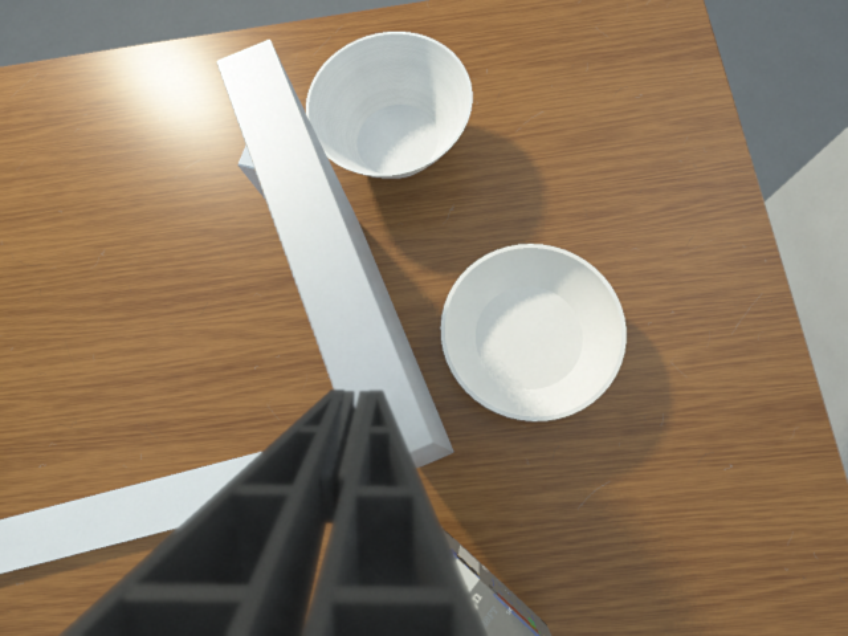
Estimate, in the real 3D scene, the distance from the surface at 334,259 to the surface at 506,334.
15.5 cm
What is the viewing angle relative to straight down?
16 deg
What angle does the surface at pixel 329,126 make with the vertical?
28 deg
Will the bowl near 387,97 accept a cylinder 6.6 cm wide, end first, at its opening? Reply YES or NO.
YES
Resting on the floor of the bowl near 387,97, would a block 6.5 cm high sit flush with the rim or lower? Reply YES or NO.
NO
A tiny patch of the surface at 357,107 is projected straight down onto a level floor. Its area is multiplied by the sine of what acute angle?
30 deg
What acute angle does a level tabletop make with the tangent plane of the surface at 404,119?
0 deg
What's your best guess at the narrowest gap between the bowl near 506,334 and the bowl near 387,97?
6.0 cm
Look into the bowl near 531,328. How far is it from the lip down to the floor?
1.8 cm
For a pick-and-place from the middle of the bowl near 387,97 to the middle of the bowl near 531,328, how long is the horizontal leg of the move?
15.4 cm
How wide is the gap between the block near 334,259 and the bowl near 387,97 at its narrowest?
1.1 cm
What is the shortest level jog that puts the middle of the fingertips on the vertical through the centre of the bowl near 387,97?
19.2 cm
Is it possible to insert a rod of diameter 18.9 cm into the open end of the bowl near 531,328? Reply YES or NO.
NO
